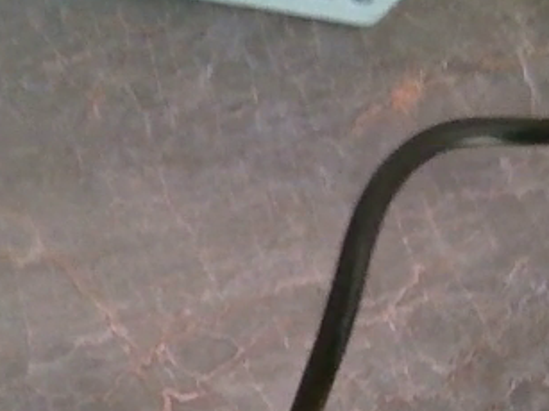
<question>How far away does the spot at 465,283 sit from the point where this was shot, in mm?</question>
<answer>278</answer>
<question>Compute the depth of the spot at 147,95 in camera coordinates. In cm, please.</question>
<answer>25.8</answer>
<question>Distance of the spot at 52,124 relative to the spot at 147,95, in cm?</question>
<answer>3.5</answer>
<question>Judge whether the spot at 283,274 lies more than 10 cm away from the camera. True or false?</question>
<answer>True</answer>
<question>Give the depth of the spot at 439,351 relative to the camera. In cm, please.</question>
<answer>26.7</answer>
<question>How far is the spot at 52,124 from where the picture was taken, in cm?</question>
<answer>24.5</answer>
